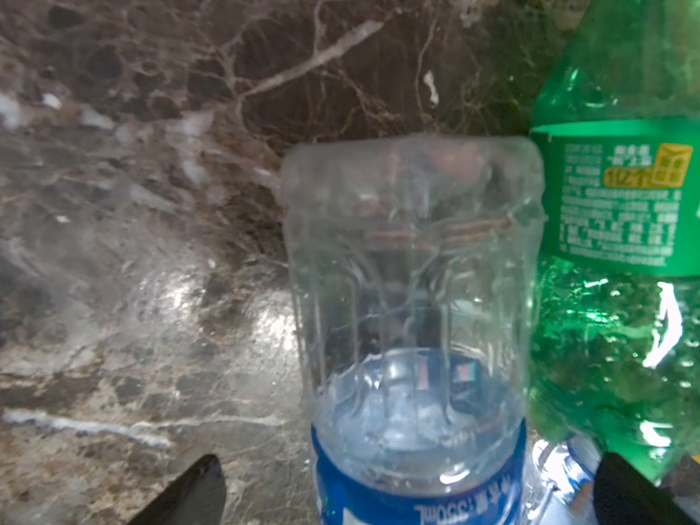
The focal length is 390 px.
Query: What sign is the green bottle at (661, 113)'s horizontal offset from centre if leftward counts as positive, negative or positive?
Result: Negative
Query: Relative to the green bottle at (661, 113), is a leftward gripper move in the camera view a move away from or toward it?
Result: Away from
